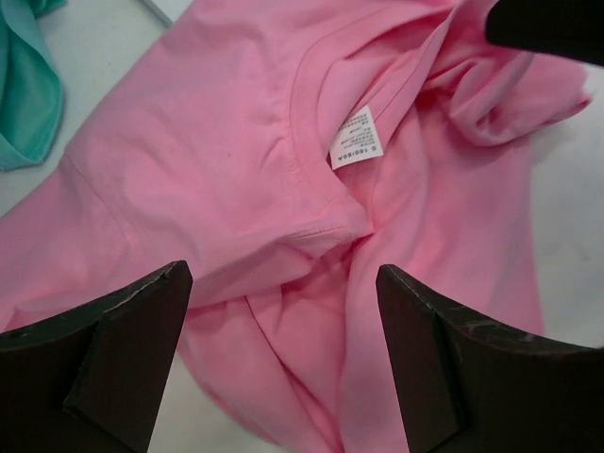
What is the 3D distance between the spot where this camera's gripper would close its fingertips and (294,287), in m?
0.075

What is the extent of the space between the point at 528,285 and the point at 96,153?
0.270 m

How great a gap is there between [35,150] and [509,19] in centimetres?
27.6

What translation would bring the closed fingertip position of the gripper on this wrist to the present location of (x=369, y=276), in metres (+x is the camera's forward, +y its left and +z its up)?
(0.048, -0.045, -0.008)

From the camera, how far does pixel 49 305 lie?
0.203m

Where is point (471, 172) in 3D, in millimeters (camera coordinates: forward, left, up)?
(228, -109, 36)

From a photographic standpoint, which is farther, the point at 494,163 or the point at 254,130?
the point at 494,163

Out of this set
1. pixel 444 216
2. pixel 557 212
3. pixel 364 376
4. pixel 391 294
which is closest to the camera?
pixel 391 294

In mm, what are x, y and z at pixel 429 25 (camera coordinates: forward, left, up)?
(231, -85, 129)

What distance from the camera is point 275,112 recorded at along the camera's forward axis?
8.30 inches

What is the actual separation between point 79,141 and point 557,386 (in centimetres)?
25.5

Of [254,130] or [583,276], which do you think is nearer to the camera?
[254,130]

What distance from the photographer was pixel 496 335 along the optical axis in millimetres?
76

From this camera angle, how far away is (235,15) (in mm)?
219

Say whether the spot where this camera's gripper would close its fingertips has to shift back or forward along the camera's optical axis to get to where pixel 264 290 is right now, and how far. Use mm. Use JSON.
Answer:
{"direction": "forward", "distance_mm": 64}

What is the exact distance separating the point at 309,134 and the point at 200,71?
0.075 metres

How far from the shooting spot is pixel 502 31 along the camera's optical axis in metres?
0.140

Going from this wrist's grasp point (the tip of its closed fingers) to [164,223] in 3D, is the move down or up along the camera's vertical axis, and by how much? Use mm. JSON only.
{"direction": "up", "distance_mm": 20}

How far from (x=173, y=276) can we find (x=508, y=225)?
7.67 inches

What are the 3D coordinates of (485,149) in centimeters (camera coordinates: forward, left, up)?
(22.9, -11.8, 5.0)

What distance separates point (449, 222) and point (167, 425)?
0.202 meters

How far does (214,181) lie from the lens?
201mm

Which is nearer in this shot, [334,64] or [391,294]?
[391,294]

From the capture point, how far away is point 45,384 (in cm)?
6.7

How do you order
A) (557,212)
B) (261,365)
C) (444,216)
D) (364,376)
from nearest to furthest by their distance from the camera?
(364,376)
(261,365)
(444,216)
(557,212)

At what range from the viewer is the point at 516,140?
227 mm

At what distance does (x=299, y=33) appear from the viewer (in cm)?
22.7
